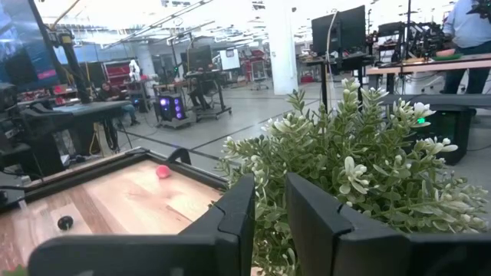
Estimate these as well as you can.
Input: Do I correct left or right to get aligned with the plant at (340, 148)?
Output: Right
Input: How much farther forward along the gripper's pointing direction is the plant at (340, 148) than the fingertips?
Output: About 4.6 cm
